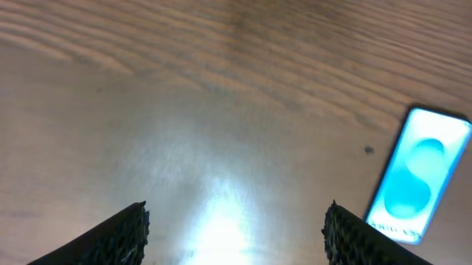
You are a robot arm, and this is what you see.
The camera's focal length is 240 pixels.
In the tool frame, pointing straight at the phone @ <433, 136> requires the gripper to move down.
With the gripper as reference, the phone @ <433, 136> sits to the right.
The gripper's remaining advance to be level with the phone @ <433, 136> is 16cm.
